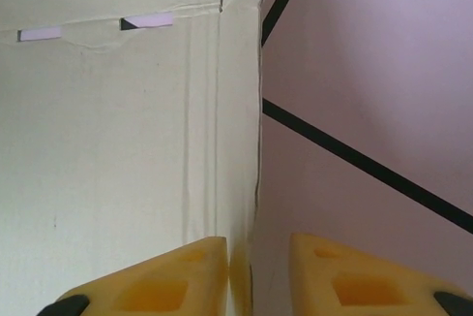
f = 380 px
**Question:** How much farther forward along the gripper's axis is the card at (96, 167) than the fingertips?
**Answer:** Around 4.0 cm to go.

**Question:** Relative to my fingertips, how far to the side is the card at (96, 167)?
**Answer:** 5.5 cm to the left to line up with the card at (96, 167).

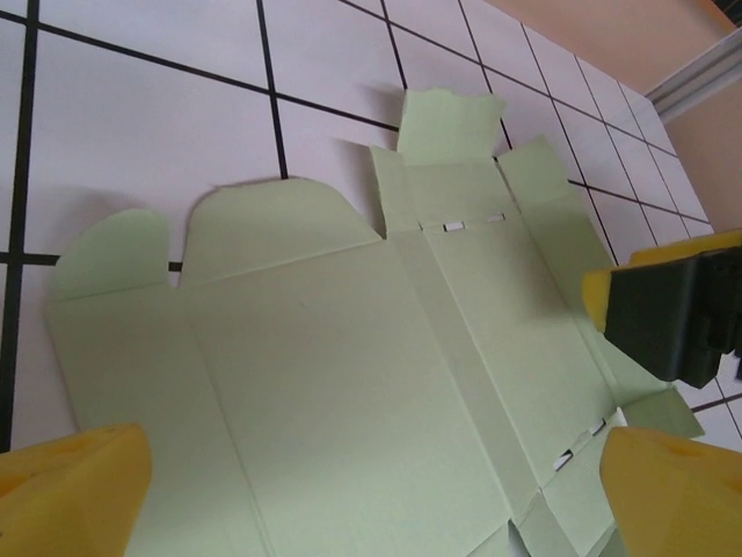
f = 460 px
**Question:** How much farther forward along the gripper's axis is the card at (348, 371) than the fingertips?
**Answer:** Around 9.0 cm to go.

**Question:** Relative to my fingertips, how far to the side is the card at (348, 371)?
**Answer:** 1.1 cm to the left to line up with the card at (348, 371).

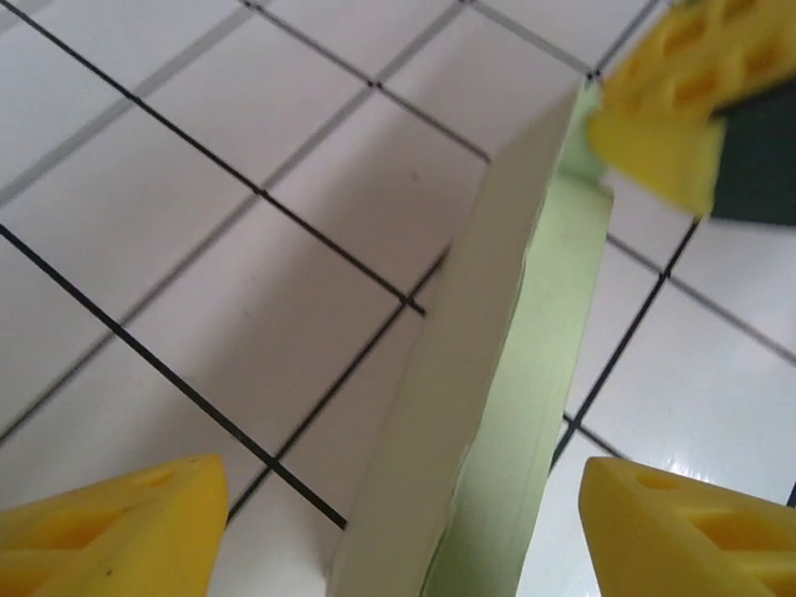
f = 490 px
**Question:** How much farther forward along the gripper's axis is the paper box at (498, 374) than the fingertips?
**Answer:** Around 3.5 cm to go.

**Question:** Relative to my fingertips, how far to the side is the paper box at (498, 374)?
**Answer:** 2.4 cm to the right to line up with the paper box at (498, 374).

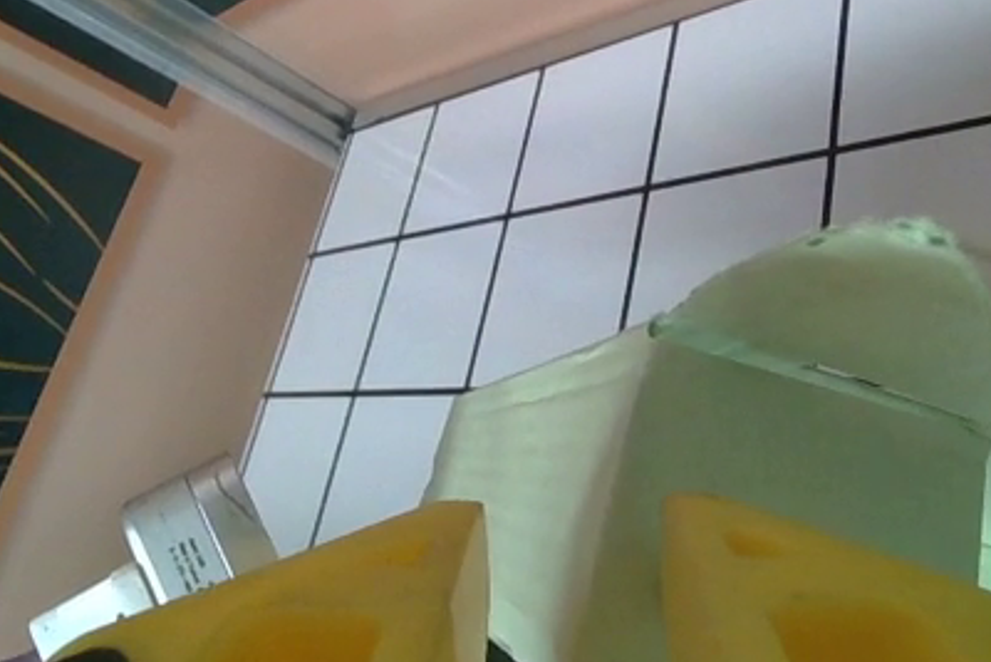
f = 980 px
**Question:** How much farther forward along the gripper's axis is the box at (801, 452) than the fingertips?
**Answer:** Around 1.6 cm to go.

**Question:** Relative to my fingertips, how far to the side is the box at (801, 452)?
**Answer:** 2.6 cm to the right to line up with the box at (801, 452).

